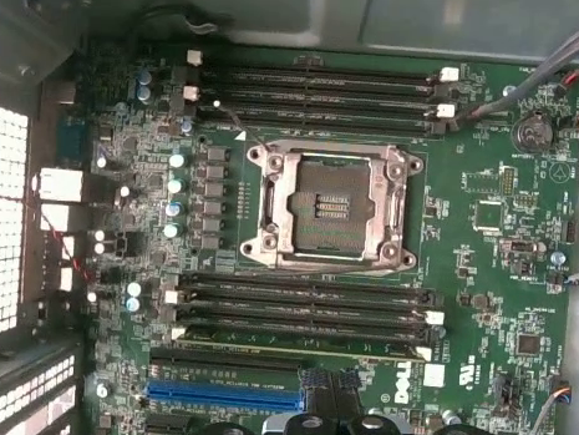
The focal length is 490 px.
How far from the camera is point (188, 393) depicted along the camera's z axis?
288 mm

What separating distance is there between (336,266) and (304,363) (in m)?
0.062

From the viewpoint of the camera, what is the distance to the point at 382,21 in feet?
0.814

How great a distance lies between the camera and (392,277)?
29.0 centimetres

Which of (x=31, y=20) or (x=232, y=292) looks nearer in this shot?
(x=31, y=20)

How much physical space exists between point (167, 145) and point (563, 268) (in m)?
0.247

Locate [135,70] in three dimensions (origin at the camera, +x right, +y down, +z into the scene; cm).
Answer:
(-9.3, -8.9, 29.8)

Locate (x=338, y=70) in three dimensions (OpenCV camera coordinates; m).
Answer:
(0.029, -0.086, 0.289)

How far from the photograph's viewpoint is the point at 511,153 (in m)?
0.287

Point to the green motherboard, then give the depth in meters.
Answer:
(487,227), 0.287 meters

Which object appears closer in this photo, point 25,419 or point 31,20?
point 31,20

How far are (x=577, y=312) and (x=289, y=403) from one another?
0.182 m

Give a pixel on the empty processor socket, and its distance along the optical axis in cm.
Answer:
(333, 206), 28.9 cm

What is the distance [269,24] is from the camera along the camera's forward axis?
0.273m

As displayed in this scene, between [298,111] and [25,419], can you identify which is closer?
[25,419]

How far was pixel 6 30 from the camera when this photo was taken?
0.205m

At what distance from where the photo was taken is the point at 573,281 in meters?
0.285

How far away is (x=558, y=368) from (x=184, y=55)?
29.1cm

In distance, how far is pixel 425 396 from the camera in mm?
290
